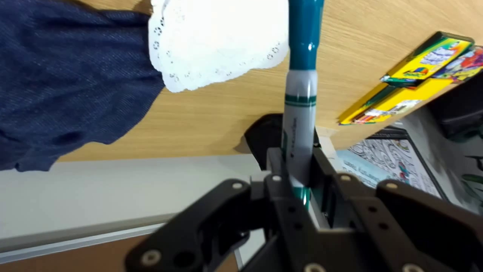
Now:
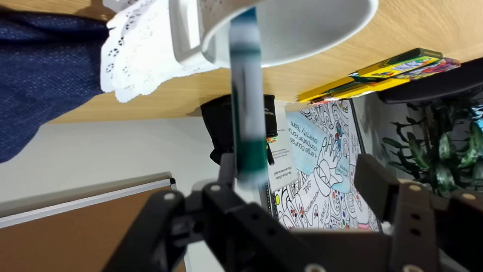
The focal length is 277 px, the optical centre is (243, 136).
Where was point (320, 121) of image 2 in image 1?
[378, 160]
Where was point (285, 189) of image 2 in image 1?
hidden
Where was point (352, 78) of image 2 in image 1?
[386, 83]
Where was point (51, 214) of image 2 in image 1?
[119, 237]
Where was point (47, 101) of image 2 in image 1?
[115, 82]
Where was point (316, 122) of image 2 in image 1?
[374, 161]
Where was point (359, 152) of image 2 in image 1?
[436, 193]
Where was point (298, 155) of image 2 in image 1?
hidden
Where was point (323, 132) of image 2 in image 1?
[384, 170]
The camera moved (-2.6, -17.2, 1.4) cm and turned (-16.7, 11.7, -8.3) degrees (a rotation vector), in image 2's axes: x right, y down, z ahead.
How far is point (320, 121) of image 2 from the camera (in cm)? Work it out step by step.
Same point in image 1: (378, 160)
Lens distortion: small
Corrected for the turn = (378, 160) rotated by (16.7, -11.7, 8.3) degrees = (315, 94)
Parallax in y = 94 - 121 = -27 px
Pixels from centre = 94 - 136 = -42 px
Depth = (focal length × move down - pixels from centre × move ahead) / parallax = (277 × (-17.2) - (-42) × 1.4) / (-27) = (-4764.4 - (-58.8)) / (-27) = -4705.6 / (-27) = 174.3 cm
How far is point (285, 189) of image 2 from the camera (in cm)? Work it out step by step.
Same point in image 1: hidden, so can't triangulate
Depth by eye ≈ 129.7 cm
